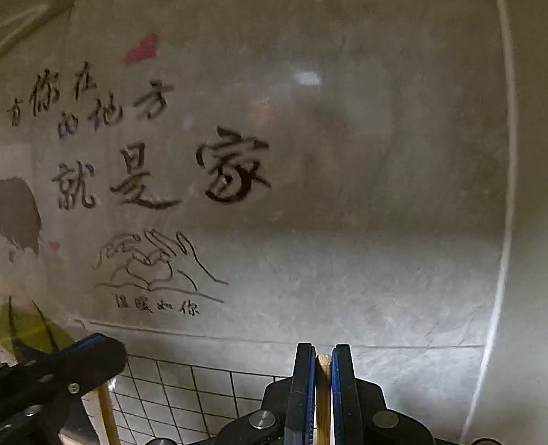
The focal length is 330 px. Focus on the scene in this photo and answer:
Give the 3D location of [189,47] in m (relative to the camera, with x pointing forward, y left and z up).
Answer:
(0.237, 0.072, 0.142)

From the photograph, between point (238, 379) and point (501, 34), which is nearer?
point (501, 34)

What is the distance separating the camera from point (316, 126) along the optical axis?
225mm

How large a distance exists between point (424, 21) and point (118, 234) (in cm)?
30.2

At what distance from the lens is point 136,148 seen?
262mm

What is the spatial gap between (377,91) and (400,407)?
0.260 meters

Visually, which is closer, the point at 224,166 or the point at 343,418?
the point at 343,418

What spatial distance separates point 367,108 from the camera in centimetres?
21.4

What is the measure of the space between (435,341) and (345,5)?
26.9 cm

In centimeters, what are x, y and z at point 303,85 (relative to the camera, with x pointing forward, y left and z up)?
(22.2, -1.8, 9.8)

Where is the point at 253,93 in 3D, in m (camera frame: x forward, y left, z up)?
(0.232, 0.017, 0.094)

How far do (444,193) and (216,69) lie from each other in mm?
190

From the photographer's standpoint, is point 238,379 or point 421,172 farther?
point 238,379

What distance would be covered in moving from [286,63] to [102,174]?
18.4cm

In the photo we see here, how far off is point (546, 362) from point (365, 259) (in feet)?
0.475

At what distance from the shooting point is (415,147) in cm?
21.1

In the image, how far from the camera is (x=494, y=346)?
0.695ft

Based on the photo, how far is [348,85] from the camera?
215 millimetres

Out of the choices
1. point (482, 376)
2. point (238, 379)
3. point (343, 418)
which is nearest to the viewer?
point (343, 418)

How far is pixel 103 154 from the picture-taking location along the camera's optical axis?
0.890 feet

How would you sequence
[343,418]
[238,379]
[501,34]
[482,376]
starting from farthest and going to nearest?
[238,379], [482,376], [501,34], [343,418]

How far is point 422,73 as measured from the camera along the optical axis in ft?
0.657

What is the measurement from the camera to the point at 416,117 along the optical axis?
8.15 inches
